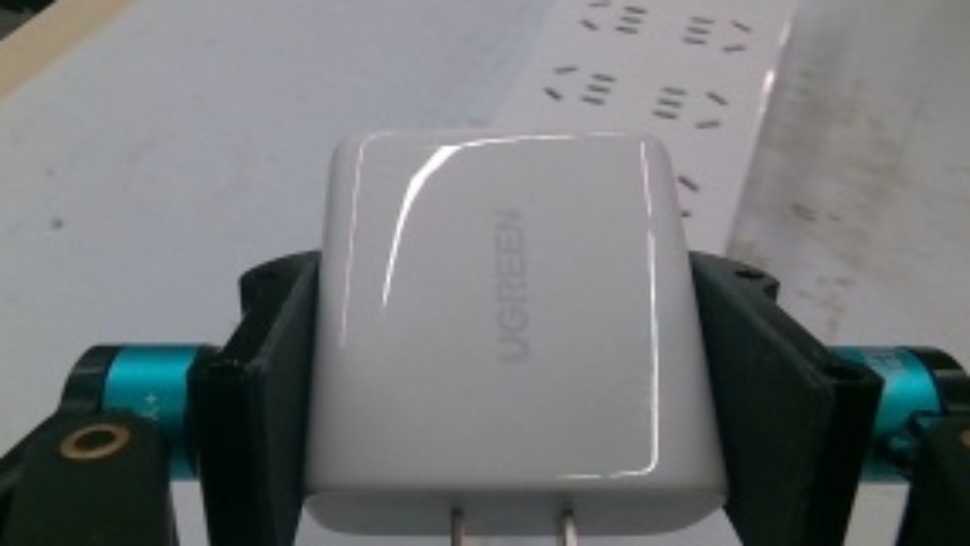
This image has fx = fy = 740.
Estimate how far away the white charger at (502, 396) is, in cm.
8.9
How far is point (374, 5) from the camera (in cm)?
35.7
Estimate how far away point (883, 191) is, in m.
0.256
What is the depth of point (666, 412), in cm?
8.7
